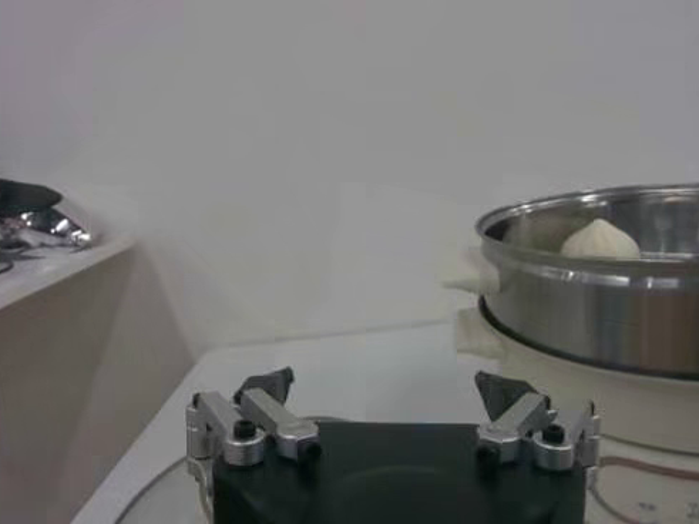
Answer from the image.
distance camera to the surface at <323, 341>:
757 millimetres
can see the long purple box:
no
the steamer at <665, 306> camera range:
263 millimetres
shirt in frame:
no
